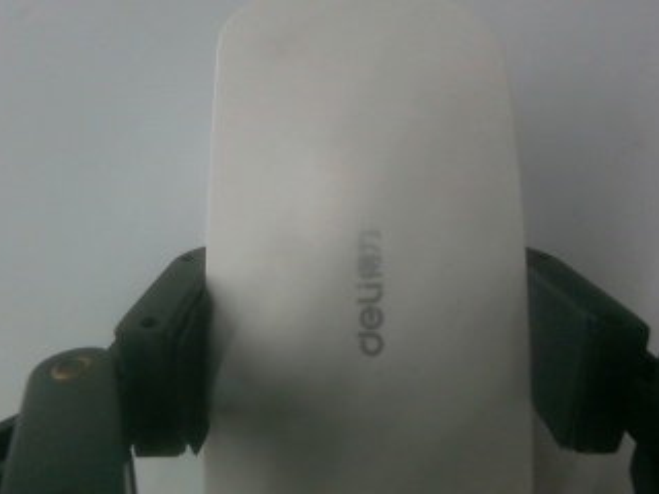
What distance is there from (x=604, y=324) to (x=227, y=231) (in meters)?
0.06

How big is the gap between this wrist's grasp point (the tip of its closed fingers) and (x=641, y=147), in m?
0.08

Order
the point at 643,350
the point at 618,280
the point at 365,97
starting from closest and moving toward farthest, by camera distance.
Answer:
the point at 643,350, the point at 365,97, the point at 618,280

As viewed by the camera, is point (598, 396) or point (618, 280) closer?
point (598, 396)

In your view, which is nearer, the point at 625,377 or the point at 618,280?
the point at 625,377

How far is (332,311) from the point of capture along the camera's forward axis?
0.269 ft

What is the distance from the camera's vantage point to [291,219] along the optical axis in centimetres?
8.5

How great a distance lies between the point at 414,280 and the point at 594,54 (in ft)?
0.29

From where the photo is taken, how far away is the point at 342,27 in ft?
0.30

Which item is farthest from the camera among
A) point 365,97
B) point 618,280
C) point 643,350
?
point 618,280

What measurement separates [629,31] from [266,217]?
0.374ft

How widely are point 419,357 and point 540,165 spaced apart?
67mm

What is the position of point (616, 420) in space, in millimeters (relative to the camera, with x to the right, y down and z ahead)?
(45, 27, 70)

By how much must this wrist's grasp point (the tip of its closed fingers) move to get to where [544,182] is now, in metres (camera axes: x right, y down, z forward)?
(0.049, -0.024, 0.003)

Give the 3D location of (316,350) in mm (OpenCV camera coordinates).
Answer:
(-2, 19, 81)

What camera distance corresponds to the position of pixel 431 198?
85 mm

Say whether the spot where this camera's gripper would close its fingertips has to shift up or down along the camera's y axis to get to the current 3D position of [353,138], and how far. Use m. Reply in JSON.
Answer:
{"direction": "up", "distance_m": 0.029}

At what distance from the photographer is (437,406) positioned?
8.0 centimetres

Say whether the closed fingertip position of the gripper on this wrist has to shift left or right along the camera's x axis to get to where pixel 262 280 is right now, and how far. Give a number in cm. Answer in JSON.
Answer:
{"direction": "left", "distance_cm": 1.9}

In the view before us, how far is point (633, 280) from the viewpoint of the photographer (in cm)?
11.5

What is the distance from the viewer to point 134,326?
0.222ft

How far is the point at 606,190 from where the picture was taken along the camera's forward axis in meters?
0.12

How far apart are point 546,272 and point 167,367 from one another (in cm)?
6.7

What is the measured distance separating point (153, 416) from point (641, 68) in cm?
14.5

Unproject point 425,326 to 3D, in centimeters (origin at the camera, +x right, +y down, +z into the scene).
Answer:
(1.7, 1.4, 8.2)

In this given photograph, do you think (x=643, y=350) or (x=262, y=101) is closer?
(x=643, y=350)

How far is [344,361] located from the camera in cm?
8.1
